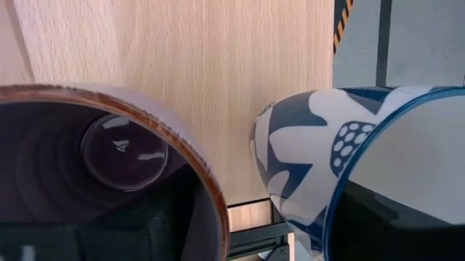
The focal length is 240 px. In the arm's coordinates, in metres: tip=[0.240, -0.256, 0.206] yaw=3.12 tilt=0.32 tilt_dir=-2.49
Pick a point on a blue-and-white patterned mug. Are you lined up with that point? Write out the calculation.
Blue-and-white patterned mug: at (320, 156)
Going straight down, the gripper lands at: (223, 144)
Gap right in the picture ≈ 0.014 m
Gap up in the picture ≈ 0.014 m, after correcting for the viewing angle (in raw pixels, the point is below the landing spot)
Picture right, in the arm's axes = (cos(yaw), sin(yaw)) = (cos(3.12), sin(3.12)) = (-1.000, 0.022)
Picture up, in the arm's axes = (-sin(yaw), cos(yaw)) = (-0.022, -1.000)
Move = gap right × picture right + gap up × picture up = 0.014 × (-1.000, 0.022) + 0.014 × (-0.022, -1.000) = (-0.014, -0.014) m
New position = tip + move = (0.240, -0.256) + (-0.014, -0.014) = (0.226, -0.270) m
Length of the move = √((-0.014)² + (-0.014)²) = 0.01980 m
Lined up (within 0.02 m)? 0.01980 < 0.02, so yes
